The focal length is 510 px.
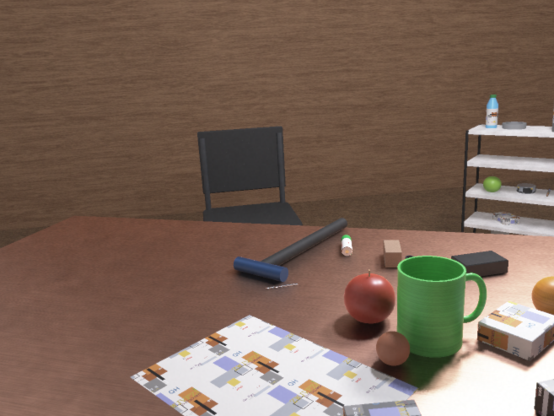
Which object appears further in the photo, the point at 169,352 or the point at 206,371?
the point at 169,352

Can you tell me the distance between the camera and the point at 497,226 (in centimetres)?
248.0

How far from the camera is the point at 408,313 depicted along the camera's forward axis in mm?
666

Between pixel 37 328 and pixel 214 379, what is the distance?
0.336 metres

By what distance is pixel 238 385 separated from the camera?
24.89 inches

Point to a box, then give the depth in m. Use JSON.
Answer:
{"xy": [392, 253], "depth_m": 0.943}

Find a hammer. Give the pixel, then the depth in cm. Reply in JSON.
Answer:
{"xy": [287, 254], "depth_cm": 99.5}

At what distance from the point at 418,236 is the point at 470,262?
0.722ft

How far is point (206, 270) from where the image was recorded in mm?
991

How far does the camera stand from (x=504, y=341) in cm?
66.3

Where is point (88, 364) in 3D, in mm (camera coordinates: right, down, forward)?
(-255, 212, 699)

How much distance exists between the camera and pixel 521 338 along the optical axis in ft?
2.110

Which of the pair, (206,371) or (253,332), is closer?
(206,371)

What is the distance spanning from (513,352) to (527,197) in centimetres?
194.7

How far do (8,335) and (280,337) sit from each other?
41.9 centimetres

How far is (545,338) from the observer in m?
0.660

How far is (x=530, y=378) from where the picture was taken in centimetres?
60.8

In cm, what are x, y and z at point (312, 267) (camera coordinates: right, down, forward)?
(6.8, 11.3, 97.7)
